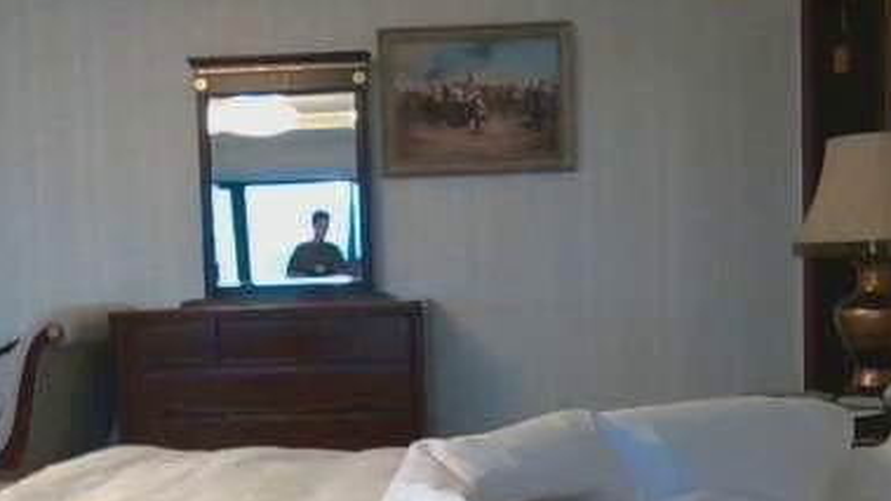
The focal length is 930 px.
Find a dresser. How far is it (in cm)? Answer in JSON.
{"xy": [240, 375], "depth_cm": 339.2}
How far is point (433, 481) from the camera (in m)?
0.532
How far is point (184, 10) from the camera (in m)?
3.785
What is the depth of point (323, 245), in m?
3.819
